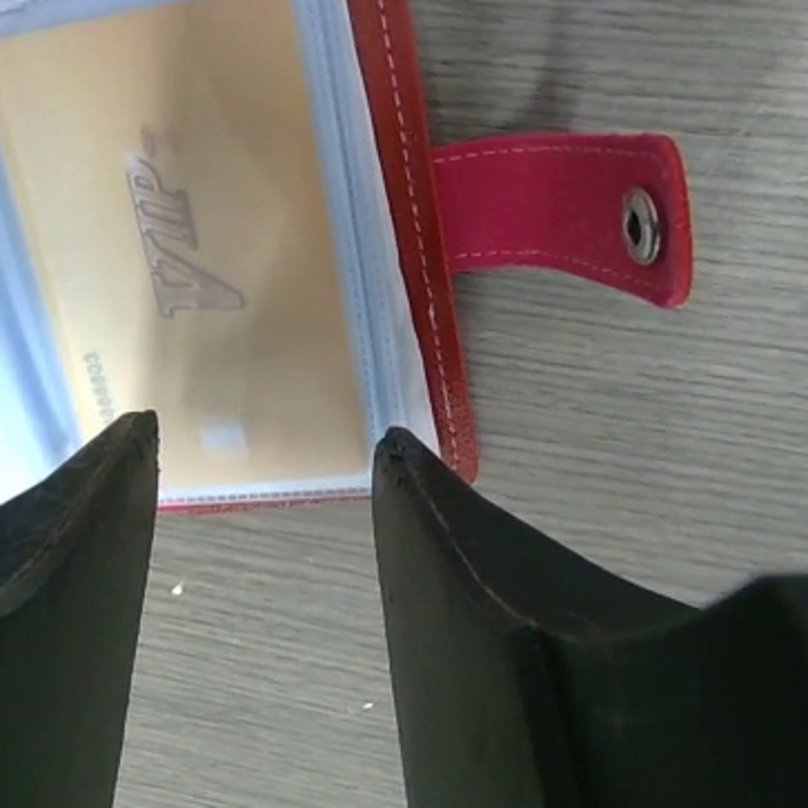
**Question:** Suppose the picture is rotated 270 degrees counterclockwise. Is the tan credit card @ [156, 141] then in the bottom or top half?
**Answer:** top

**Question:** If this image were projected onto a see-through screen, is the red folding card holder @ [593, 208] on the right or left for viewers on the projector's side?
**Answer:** right

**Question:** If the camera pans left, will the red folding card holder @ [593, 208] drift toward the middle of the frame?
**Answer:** no

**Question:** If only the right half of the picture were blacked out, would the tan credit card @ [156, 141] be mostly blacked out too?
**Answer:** no

